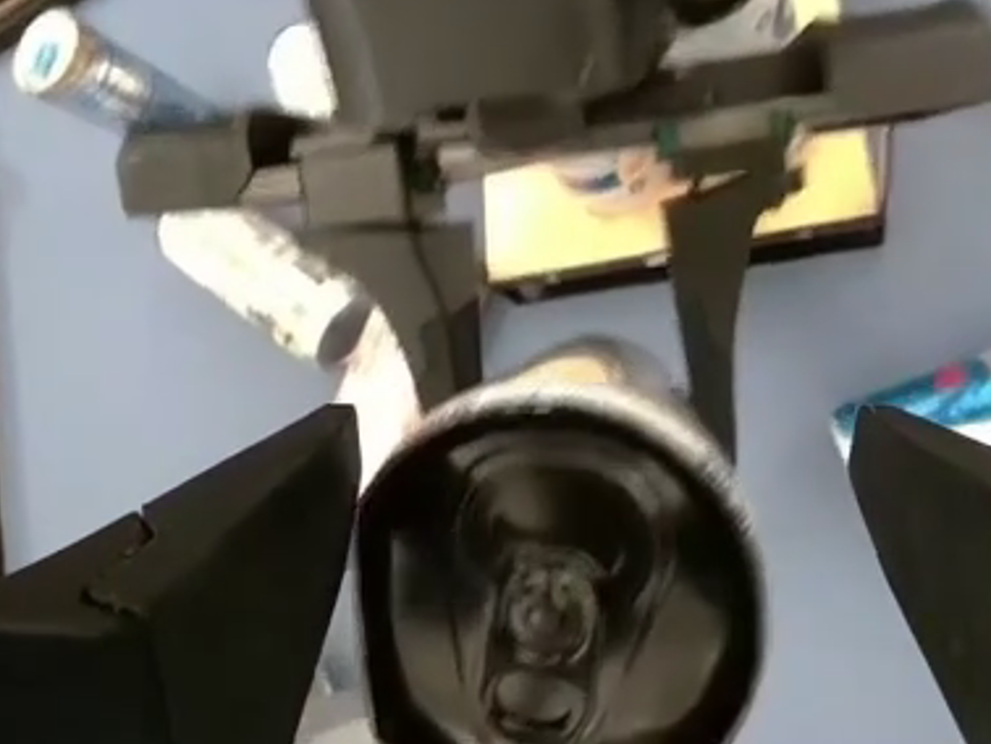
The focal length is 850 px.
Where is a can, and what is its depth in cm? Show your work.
Pixel: (79, 69)
Edge pixels: (92, 118), (134, 55)
Apparent span = √((134 - 92)² + (118 - 55)²) = 76 px
Physical span ≈ 4.7 cm
Depth = focal length × physical span / apparent span = 850 × 4.7 / 76 = 52.6 cm
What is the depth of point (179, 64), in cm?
65.3
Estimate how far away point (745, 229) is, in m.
0.179
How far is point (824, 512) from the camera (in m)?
0.409
